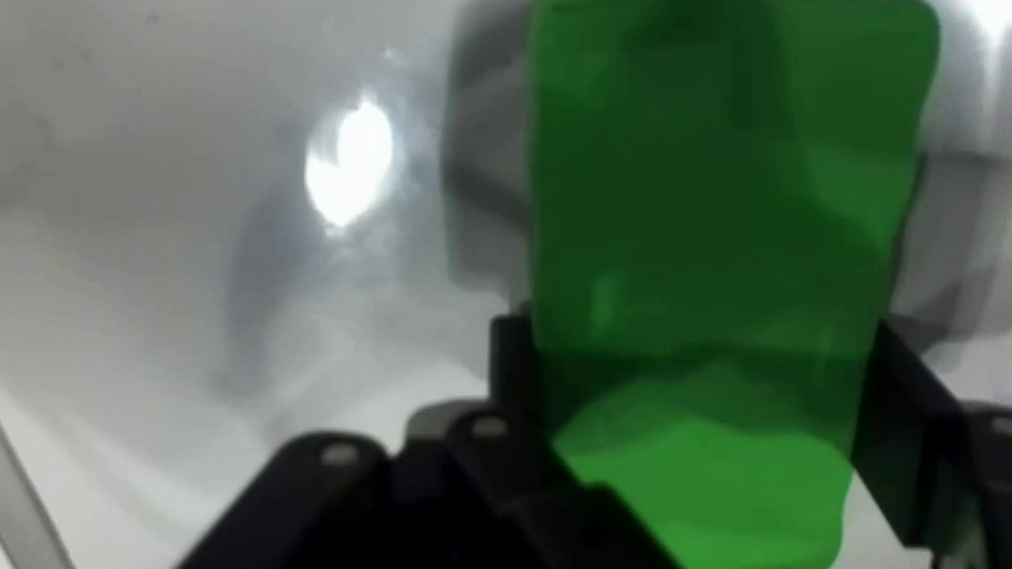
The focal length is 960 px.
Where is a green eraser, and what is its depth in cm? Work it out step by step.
Location: (730, 188)
Edges: (531, 264), (894, 281)
Size in pixels = √((894 - 531)² + (281 - 264)²) = 363 px
Real size ≈ 5.4 cm
Distance = focal length · real size / size in pixels = 960 · 5.4 / 363 = 14.3 cm
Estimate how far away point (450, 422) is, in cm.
12.6
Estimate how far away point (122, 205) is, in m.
0.178
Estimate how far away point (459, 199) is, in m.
0.170
